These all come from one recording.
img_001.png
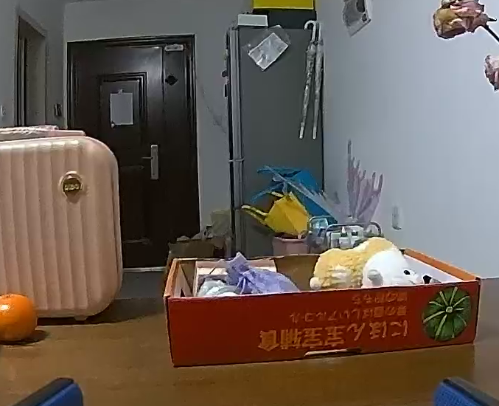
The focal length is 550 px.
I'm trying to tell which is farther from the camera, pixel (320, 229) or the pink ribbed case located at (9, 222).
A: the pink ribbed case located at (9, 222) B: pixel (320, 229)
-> B
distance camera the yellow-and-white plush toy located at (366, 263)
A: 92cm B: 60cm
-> B
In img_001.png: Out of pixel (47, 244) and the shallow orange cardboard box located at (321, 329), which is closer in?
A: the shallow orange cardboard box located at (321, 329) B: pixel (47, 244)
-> A
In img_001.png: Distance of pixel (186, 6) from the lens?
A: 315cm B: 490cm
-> B
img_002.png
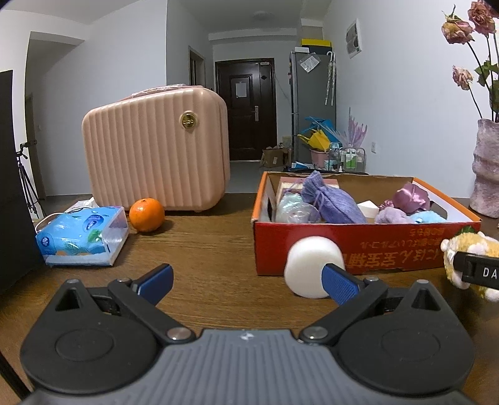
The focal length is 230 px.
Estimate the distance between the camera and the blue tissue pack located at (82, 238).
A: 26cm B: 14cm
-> A
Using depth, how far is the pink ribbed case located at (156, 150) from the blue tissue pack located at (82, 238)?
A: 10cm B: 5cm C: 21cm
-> C
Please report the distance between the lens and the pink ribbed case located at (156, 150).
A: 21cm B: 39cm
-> B
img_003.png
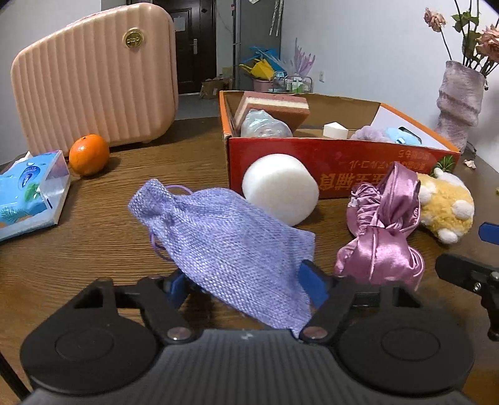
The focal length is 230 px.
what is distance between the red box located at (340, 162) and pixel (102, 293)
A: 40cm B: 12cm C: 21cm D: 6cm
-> C
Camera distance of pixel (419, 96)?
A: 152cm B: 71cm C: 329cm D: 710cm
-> B
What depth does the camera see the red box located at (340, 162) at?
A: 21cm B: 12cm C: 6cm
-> A
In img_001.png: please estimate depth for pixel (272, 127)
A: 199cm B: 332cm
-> B
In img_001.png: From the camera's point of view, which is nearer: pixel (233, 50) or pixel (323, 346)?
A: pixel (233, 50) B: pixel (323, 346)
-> B
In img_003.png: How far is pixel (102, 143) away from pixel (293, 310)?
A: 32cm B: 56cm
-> A
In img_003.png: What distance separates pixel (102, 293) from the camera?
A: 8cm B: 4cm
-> A
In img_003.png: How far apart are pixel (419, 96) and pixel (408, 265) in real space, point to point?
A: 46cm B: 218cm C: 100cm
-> C
